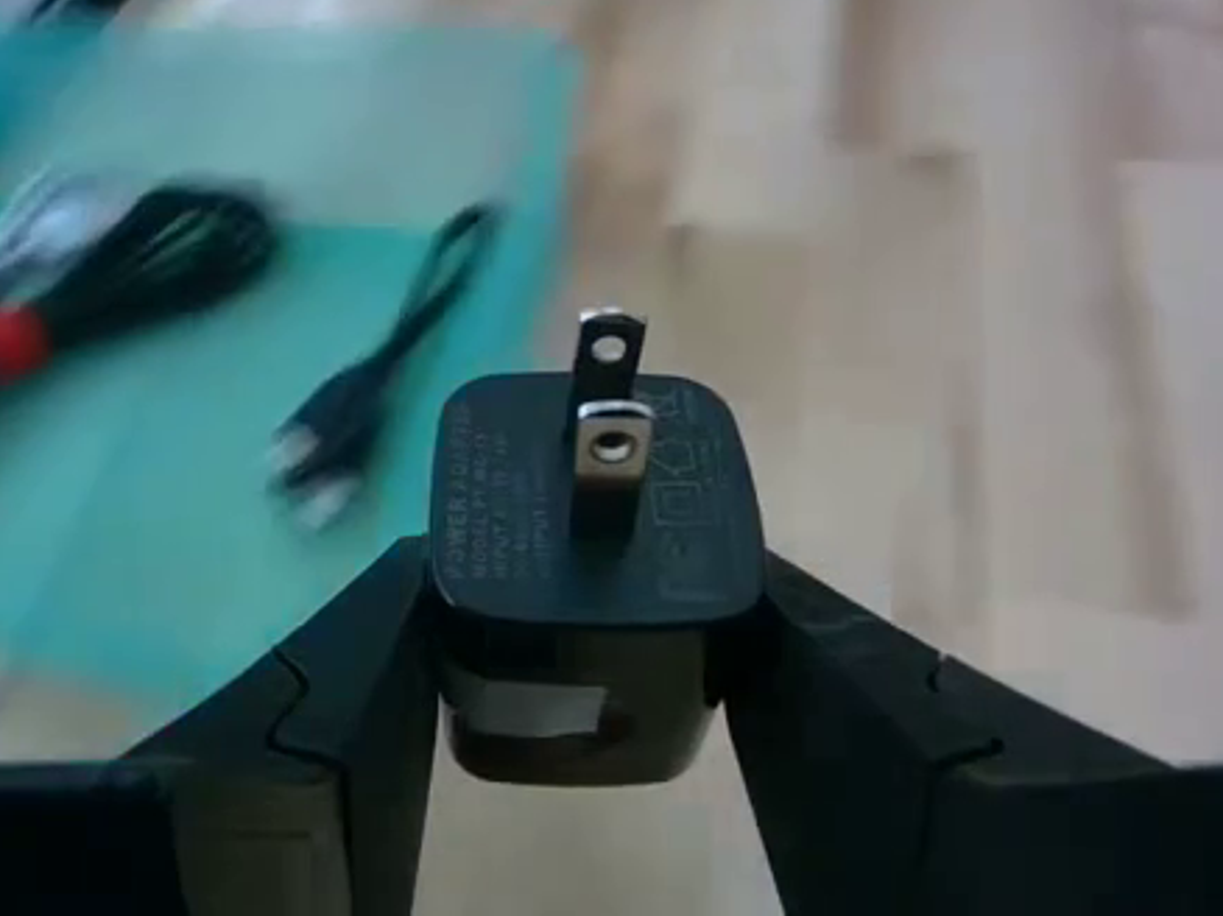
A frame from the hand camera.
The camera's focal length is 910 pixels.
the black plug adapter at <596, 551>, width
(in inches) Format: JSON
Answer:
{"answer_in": 1.3}
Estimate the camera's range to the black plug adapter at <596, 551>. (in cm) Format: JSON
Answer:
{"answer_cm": 8.8}
